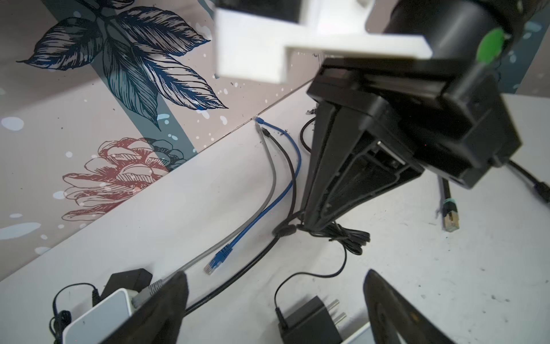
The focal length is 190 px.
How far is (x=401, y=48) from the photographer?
82 mm

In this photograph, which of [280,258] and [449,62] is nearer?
[449,62]

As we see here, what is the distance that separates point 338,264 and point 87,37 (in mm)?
557

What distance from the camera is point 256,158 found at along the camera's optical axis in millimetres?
439

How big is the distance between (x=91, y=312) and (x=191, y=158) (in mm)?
374

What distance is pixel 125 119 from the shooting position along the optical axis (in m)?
0.434

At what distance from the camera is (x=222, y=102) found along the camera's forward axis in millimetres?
562

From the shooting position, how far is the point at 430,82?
78 millimetres

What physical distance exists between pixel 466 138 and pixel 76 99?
0.562 m

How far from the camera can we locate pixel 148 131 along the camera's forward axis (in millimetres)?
468

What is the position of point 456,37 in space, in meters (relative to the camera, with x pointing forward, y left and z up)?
(0.087, -0.082, 0.054)

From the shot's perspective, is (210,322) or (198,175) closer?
(210,322)

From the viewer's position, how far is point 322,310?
7.23 inches

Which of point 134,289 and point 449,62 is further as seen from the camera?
point 134,289

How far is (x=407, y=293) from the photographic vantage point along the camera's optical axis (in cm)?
20.5

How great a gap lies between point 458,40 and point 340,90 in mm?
53

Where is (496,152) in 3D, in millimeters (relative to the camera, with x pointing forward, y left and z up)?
(85, -98, 6)

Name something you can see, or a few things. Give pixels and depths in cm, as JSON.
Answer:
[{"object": "adapter", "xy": [309, 324], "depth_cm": 18.0}]
